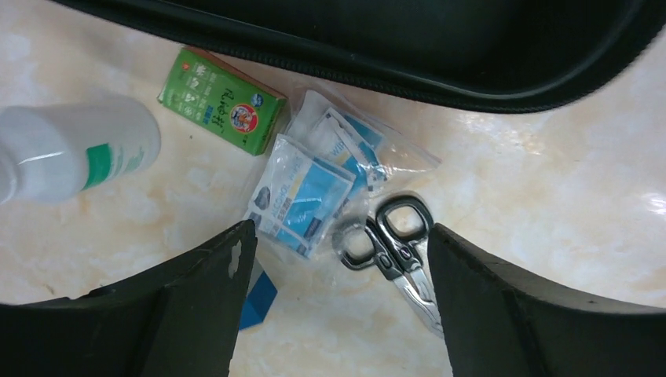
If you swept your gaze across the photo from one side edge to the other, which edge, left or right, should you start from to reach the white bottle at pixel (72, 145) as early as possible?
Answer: Left.
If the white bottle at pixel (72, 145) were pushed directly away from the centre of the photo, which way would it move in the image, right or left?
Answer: Left.
